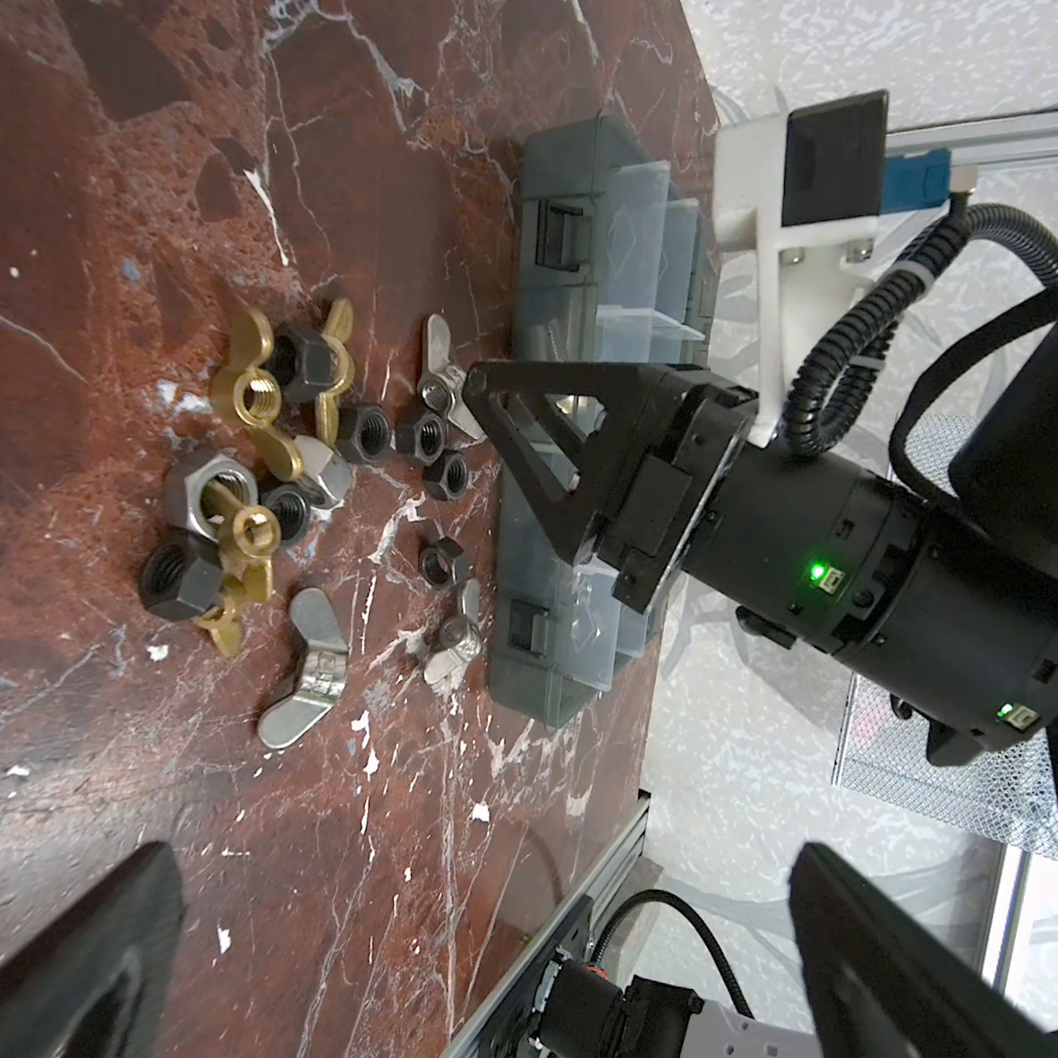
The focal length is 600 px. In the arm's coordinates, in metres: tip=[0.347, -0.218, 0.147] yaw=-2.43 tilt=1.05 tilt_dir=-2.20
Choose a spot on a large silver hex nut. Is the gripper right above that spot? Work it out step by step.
Large silver hex nut: pixel (204, 467)
Spot straight below the gripper: (62, 668)
Error right in the image ≈ 0.039 m
Error up in the image ≈ 0.047 m
Image right, in the arm's axes = (cos(yaw), sin(yaw)) = (cos(-2.43), sin(-2.43)) = (-0.757, -0.653)
Image up, in the arm's axes = (-sin(yaw), cos(yaw)) = (0.653, -0.757)
Move = error right * image right + error up * image up = 0.039 * (-0.757, -0.653) + 0.047 * (0.653, -0.757) = (0.001, -0.061) m
Target = tip + move = (0.347, -0.218) + (0.001, -0.061) = (0.348, -0.279) m
Length of the move = sqrt(0.001^2 + (-0.061)^2) = 0.061 m
Lined up (within 0.02 m)? 0.061 >= 0.02, so no
